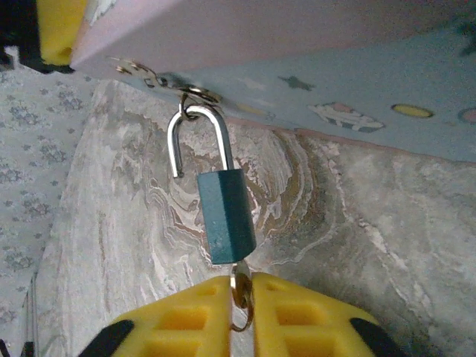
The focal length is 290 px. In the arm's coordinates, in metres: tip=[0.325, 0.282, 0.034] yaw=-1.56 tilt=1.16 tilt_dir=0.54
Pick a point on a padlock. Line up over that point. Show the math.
Padlock: pixel (227, 216)
Going straight down, the gripper lands at: (279, 291)
Offset right in the picture ≈ 0.013 m, ignoring height (the point only appears left of the landing spot because of the viewpoint)
Offset up in the picture ≈ 0.018 m
Picture right, in the arm's axes = (cos(yaw), sin(yaw)) = (cos(-1.56), sin(-1.56)) = (0.011, -1.000)
Picture up, in the arm's axes = (-sin(yaw), cos(yaw)) = (1.000, 0.011)
Move = offset right × picture right + offset up × picture up = 0.013 × (0.011, -1.000) + 0.018 × (1.000, 0.011) = (0.018, -0.013) m
Goal = tip + move = (0.325, 0.282) + (0.018, -0.013) = (0.343, 0.269) m
Length of the move = √(0.018² + (-0.013)²) = 0.022 m
Lined up to begin with (within 0.02 m)? 0.022 ≥ 0.02, so no
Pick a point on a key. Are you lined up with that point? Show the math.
Key: pixel (239, 294)
Going straight down, the gripper lands at: (279, 291)
Offset right in the picture ≈ 0.006 m, ignoring height (the point only appears left of the landing spot because of the viewpoint)
Offset up in the picture ≈ -0.002 m
Picture right, in the arm's axes = (cos(yaw), sin(yaw)) = (cos(-1.56), sin(-1.56)) = (0.011, -1.000)
Picture up, in the arm's axes = (-sin(yaw), cos(yaw)) = (1.000, 0.011)
Move = offset right × picture right + offset up × picture up = 0.006 × (0.011, -1.000) + (-0.002) × (1.000, 0.011) = (-0.002, -0.006) m
Goal = tip + move = (0.325, 0.282) + (-0.002, -0.006) = (0.323, 0.276) m
Length of the move = √((-0.002)² + (-0.006)²) = 0.006 m
Lined up (within 0.02 m)? 0.006 < 0.02, so yes
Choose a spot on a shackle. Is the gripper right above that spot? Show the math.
Shackle: pixel (201, 126)
Going straight down, the gripper lands at: (279, 291)
Offset right in the picture ≈ -0.050 m
Offset up in the picture ≈ 0.101 m
Picture right, in the arm's axes = (cos(yaw), sin(yaw)) = (cos(-1.56), sin(-1.56)) = (0.011, -1.000)
Picture up, in the arm's axes = (-sin(yaw), cos(yaw)) = (1.000, 0.011)
Move = offset right × picture right + offset up × picture up = -0.050 × (0.011, -1.000) + 0.101 × (1.000, 0.011) = (0.100, 0.051) m
Goal = tip + move = (0.325, 0.282) + (0.100, 0.051) = (0.425, 0.333) m
Length of the move = √(0.100² + 0.051²) = 0.112 m
Lined up (within 0.02 m)? 0.112 ≥ 0.02, so no
